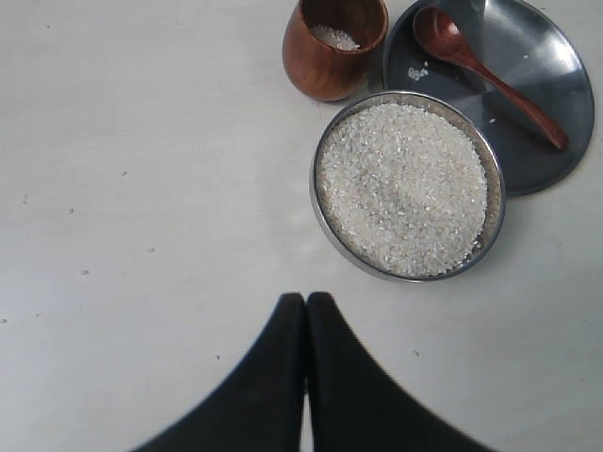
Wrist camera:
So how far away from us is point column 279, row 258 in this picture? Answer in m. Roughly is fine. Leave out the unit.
0.35
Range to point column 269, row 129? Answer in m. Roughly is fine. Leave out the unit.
0.38
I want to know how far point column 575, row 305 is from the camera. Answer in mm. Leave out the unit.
385
